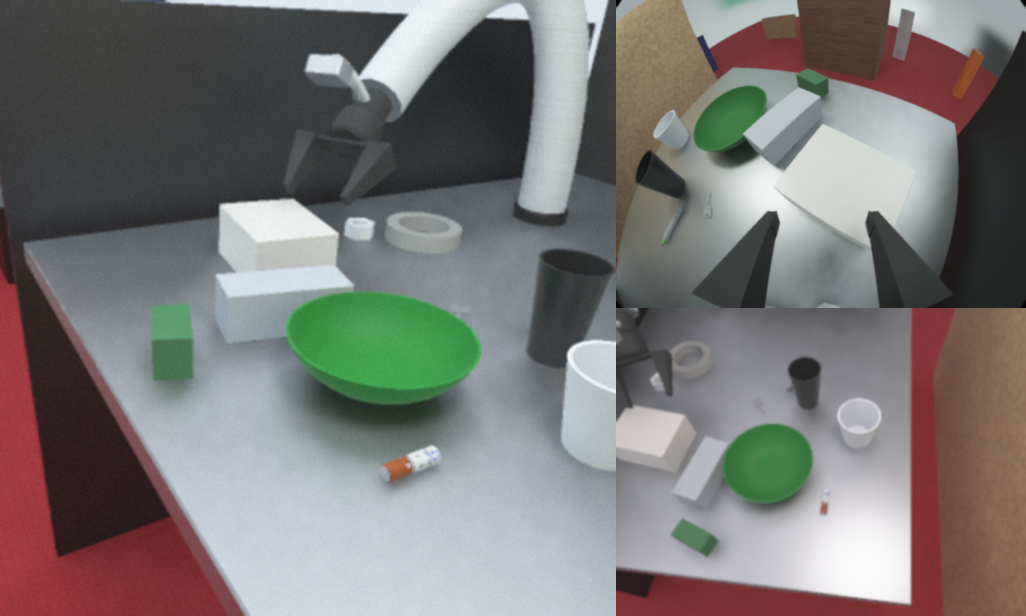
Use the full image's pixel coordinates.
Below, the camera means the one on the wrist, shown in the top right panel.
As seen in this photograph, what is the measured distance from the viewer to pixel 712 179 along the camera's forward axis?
0.817 ft

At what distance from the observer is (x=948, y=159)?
24.0cm

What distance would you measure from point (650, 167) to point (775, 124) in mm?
243

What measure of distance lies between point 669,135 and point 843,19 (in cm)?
138.2

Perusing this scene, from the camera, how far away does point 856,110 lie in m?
0.311

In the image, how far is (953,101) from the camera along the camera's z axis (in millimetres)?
1211

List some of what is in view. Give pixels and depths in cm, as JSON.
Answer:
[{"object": "block", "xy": [784, 124], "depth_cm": 23.1}, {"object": "box", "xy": [845, 183], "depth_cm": 16.5}, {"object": "cup", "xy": [658, 177], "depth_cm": 16.9}, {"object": "bowl", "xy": [728, 118], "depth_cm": 32.3}, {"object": "marker", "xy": [672, 225], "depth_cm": 19.0}]

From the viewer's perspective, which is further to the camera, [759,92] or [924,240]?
[759,92]

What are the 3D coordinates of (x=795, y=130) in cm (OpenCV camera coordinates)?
(-4.2, -3.9, 25.4)

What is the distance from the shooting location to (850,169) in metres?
0.173

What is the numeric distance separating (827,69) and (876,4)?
0.849 m

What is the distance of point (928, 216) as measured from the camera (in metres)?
0.195

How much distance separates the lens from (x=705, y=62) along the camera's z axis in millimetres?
511

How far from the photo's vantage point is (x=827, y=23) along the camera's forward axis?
3.373 feet

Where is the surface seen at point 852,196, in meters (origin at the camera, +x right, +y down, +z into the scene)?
(0.033, 0.045, 0.157)

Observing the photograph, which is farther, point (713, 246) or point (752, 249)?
point (713, 246)

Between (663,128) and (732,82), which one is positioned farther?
(732,82)

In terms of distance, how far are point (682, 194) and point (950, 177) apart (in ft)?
1.783
